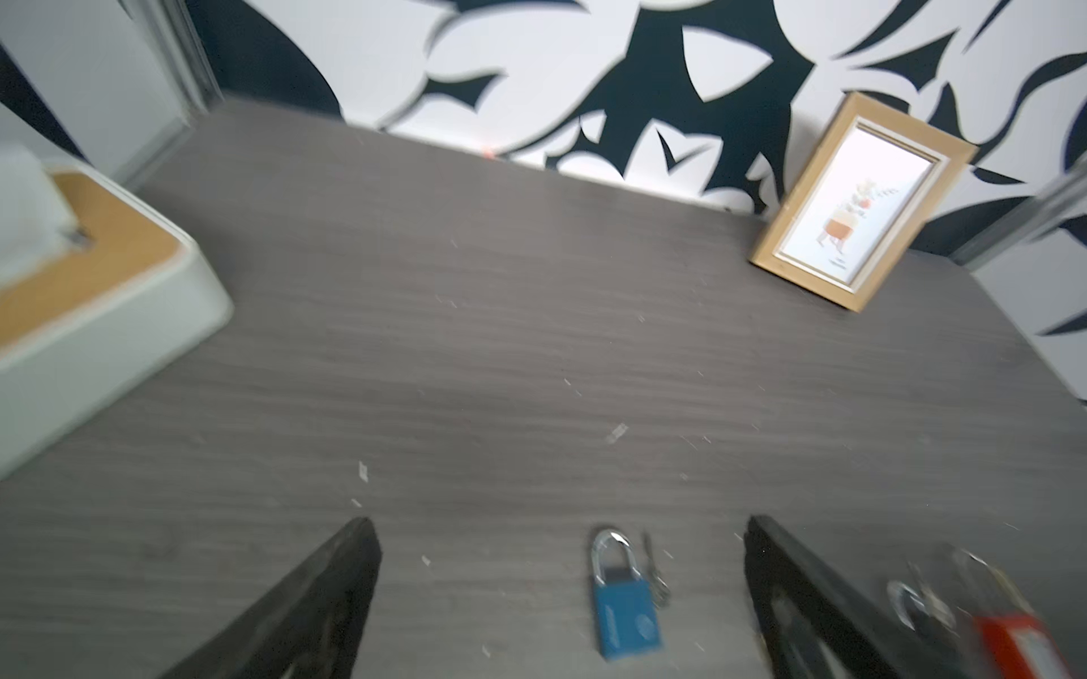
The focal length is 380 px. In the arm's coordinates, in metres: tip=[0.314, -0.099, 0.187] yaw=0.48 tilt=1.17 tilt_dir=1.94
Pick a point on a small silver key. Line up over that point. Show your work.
Small silver key: pixel (653, 573)
Going straight down, the gripper lands at: (481, 613)
Error right in the picture ≈ 0.114 m
Error up in the picture ≈ 0.022 m
Picture right, in the arm's axes = (cos(yaw), sin(yaw)) = (cos(0.48), sin(0.48)) = (0.887, 0.462)
Picture up, in the arm's axes = (-sin(yaw), cos(yaw)) = (-0.462, 0.887)
Move = error right × picture right + error up × picture up = 0.114 × (0.887, 0.462) + 0.022 × (-0.462, 0.887) = (0.091, 0.072) m
Target = tip + move = (0.314, -0.099) + (0.091, 0.072) = (0.405, -0.027) m
Distance to move = √(0.091² + 0.072²) = 0.116 m
Lined up already (within 0.02 m)? 0.116 ≥ 0.02, so no
